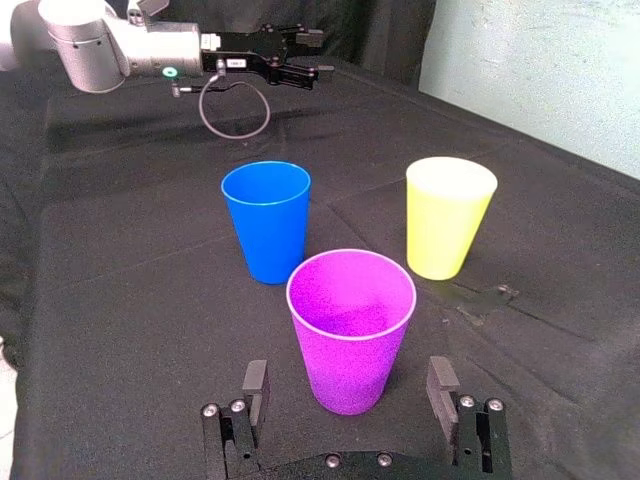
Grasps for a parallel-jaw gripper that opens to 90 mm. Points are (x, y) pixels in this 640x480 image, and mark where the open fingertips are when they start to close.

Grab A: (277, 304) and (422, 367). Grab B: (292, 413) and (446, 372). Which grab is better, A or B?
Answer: A

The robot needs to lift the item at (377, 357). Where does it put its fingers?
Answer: [[269, 323], [429, 332]]

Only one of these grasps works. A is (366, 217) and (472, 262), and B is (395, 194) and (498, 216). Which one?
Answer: B

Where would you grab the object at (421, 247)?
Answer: [[389, 198], [502, 218]]

